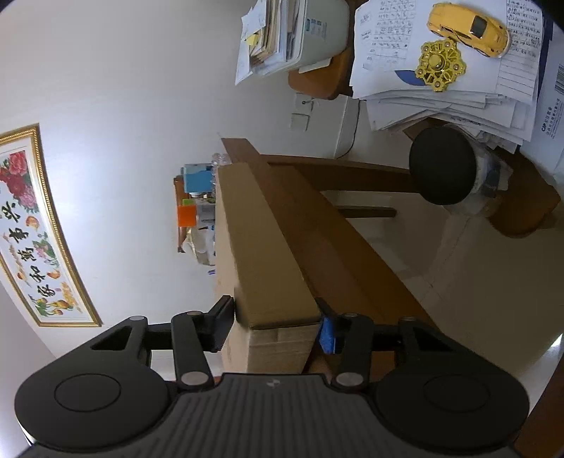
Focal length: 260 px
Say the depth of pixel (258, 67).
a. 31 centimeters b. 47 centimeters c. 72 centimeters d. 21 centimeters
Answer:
c
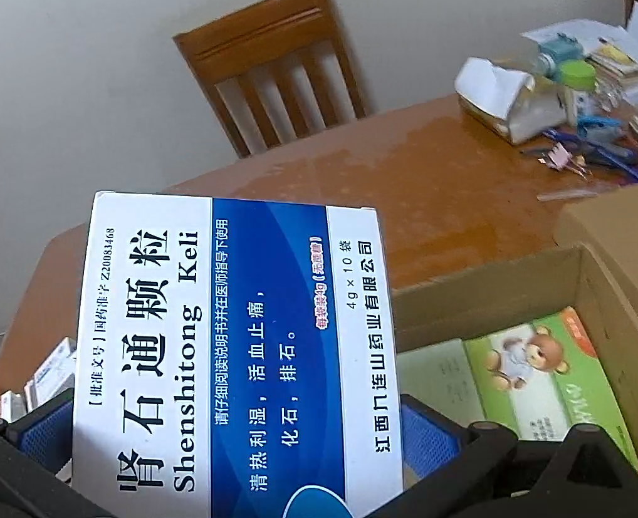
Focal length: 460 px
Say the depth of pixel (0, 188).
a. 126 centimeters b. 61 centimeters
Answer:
a
